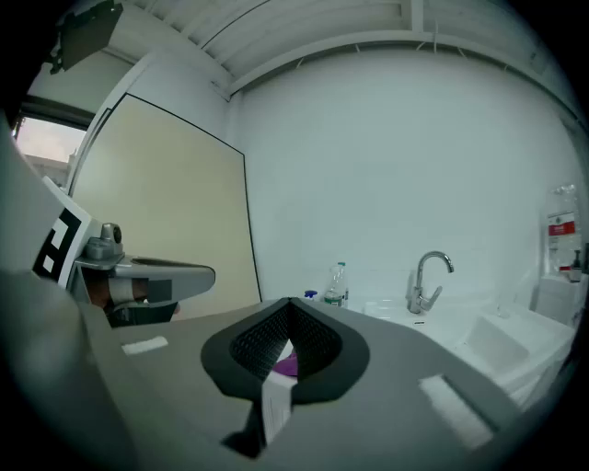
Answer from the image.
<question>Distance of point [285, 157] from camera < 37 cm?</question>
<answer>No</answer>
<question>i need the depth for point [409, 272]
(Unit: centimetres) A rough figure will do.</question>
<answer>About 50 cm</answer>
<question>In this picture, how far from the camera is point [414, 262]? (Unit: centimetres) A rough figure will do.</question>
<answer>About 49 cm</answer>
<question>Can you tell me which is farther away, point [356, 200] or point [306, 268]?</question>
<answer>Point [306, 268]</answer>
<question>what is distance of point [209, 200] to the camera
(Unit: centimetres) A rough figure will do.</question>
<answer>About 69 cm</answer>
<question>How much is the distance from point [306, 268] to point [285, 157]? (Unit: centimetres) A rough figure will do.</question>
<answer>About 68 cm</answer>
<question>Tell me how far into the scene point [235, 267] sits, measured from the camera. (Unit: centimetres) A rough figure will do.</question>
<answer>About 72 cm</answer>
